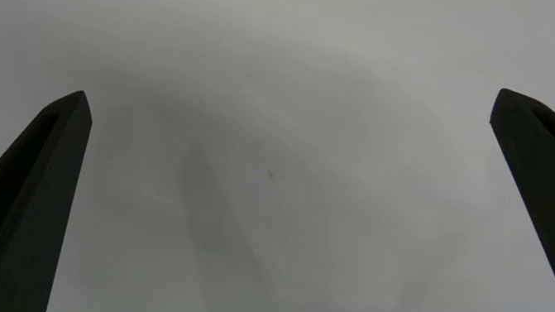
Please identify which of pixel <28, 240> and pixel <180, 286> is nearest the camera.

pixel <28, 240>

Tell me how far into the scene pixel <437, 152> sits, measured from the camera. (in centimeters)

approx. 19.0 cm

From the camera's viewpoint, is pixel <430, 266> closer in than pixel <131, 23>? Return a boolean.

false

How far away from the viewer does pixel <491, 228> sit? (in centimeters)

approx. 19.9 cm

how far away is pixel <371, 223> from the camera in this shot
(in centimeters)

approx. 19.2 cm

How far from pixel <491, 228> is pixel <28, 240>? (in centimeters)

approx. 16.5 cm

